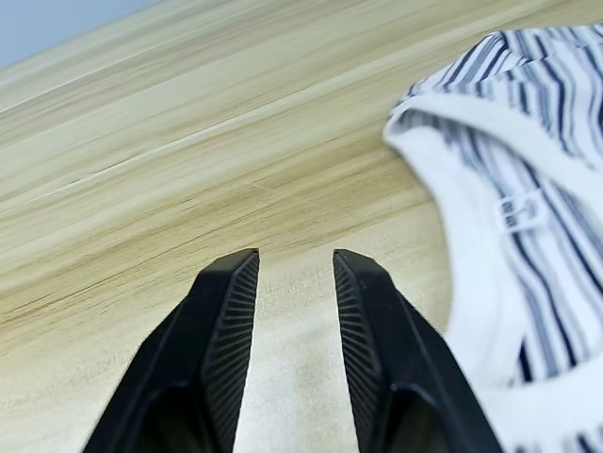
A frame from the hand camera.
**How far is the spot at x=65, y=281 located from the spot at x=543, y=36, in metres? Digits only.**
0.362

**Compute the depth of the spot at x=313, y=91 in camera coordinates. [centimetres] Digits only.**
23.3

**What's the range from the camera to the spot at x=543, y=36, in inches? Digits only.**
8.0

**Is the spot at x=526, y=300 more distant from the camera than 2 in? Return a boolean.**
true

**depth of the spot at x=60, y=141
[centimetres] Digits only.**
28.4

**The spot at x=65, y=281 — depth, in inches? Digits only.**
6.7

